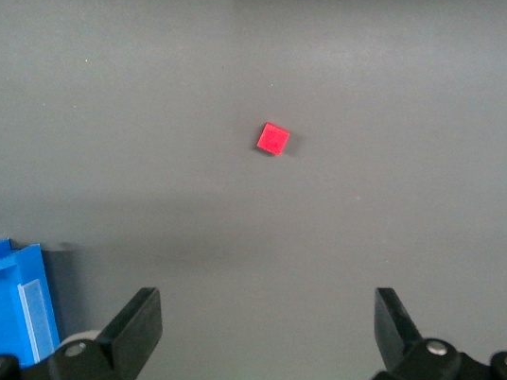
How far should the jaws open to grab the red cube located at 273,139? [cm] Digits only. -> 3.9
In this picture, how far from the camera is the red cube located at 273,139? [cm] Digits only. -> 53.4
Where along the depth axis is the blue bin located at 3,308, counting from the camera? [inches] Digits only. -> 22.5
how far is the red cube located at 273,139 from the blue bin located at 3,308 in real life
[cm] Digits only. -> 50.3
